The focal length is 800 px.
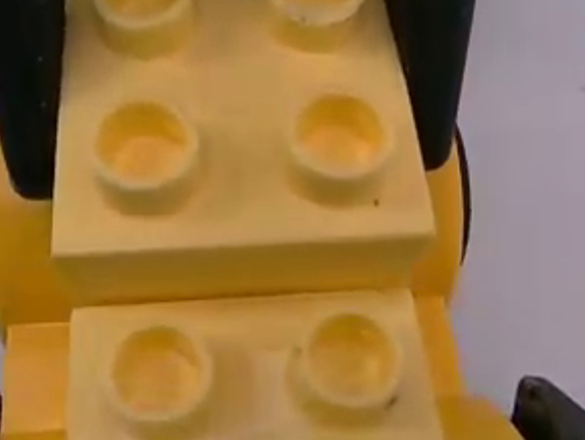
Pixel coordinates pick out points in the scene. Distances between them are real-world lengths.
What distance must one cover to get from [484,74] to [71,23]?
0.09 m

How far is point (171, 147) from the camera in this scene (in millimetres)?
70

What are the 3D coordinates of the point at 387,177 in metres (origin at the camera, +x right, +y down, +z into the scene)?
(0.008, -0.004, 0.071)

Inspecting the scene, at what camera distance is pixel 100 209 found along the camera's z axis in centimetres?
6.8

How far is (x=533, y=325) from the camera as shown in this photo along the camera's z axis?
0.12 metres

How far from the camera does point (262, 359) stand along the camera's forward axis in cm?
6.9

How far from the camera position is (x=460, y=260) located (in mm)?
93

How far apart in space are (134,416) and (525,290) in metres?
0.07

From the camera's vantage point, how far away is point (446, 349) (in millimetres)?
87

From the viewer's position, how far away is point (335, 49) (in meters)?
0.08

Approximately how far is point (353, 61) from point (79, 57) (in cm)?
2.6

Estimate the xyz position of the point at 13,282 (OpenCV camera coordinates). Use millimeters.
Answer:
(-31, 7, 88)

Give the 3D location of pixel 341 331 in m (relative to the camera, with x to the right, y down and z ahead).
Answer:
(0.004, 0.009, 0.071)

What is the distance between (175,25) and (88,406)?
0.04 metres

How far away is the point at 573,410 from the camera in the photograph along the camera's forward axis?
8.5 cm

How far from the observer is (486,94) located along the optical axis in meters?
0.14

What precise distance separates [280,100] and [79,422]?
0.107 ft
